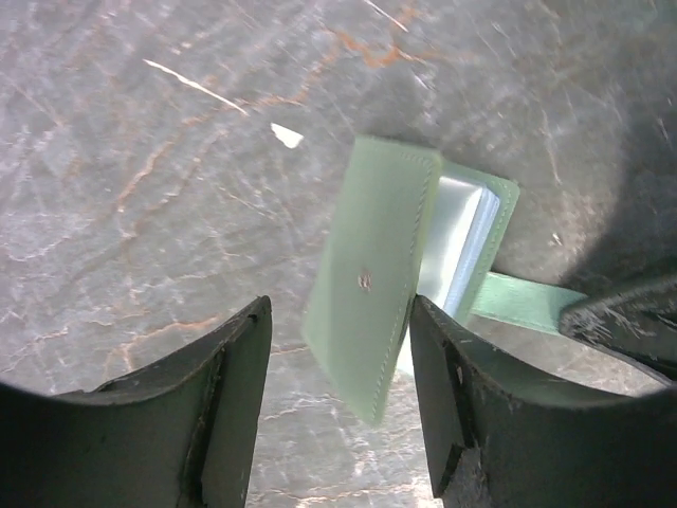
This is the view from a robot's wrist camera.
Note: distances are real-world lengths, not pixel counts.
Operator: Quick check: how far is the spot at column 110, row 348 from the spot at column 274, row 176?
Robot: 16.7 cm.
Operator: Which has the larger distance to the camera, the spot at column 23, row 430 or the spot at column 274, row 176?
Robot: The spot at column 274, row 176.
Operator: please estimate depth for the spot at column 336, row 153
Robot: 20.7 cm.
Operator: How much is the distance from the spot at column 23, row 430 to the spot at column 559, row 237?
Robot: 19.4 cm.
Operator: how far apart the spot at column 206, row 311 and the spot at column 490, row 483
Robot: 20.5 cm.
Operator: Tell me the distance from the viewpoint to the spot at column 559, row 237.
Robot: 18.4 cm.
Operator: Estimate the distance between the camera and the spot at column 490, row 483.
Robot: 7.1 cm.
